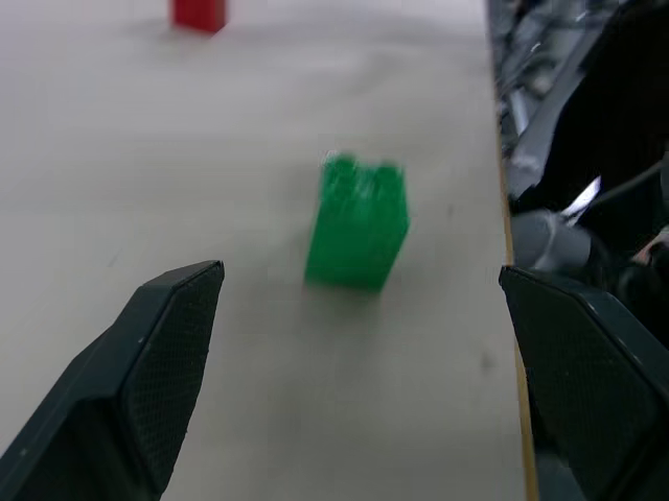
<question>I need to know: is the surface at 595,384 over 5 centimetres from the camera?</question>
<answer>Yep.</answer>
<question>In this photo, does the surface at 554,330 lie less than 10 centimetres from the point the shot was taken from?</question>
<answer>Yep.</answer>
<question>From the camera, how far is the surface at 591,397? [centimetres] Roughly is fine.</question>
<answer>7 centimetres.</answer>
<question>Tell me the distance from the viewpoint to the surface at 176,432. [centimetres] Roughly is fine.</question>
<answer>7 centimetres.</answer>
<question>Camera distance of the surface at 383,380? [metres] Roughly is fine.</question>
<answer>0.14 metres.</answer>
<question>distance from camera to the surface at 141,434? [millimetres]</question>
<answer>61 millimetres.</answer>
